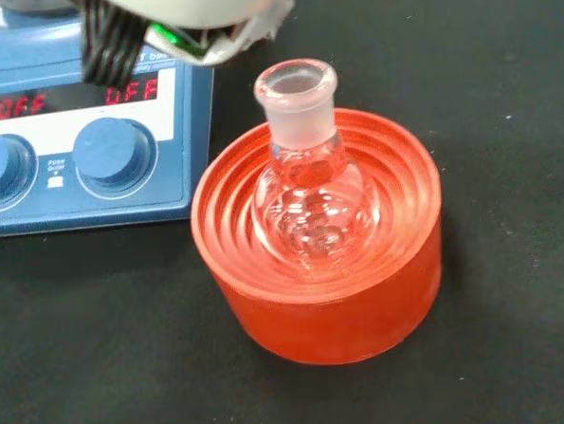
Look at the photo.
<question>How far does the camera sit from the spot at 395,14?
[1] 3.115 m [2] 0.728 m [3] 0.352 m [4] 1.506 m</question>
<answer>3</answer>
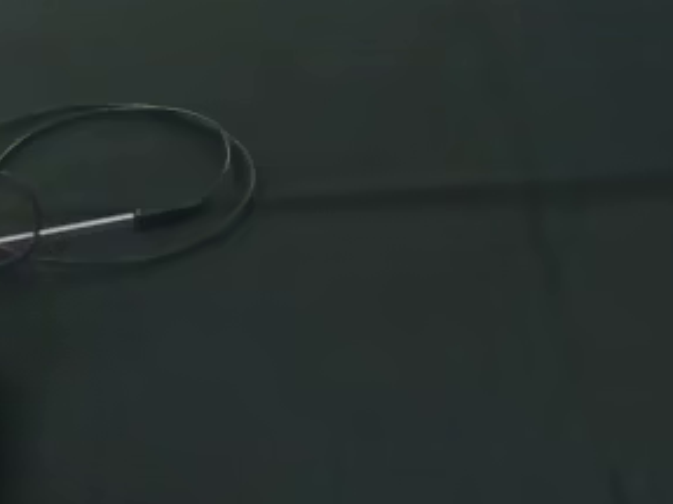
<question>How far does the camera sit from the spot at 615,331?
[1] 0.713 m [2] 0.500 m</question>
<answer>1</answer>
